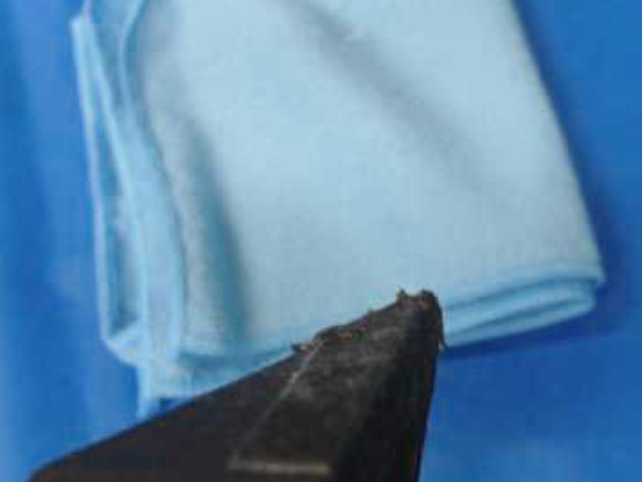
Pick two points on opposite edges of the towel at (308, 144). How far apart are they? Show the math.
Physical size ≈ 14.8 cm
Endpoints: (92, 192), (543, 93)
Size in the image = √((543 − 92)² + (192 − 93)²) = 462 px
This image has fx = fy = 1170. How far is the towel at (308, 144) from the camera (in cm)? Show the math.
Depth = focal length × physical size / size in the image = 1170 × 14.8 / 462 = 37.5 cm
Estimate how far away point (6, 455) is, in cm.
34.3
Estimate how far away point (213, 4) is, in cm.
38.7
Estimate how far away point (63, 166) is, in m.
0.386
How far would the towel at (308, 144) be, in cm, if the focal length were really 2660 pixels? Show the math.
Depth = focal length × physical size / size in the image = 2660 × 14.8 / 462 = 85.2 cm
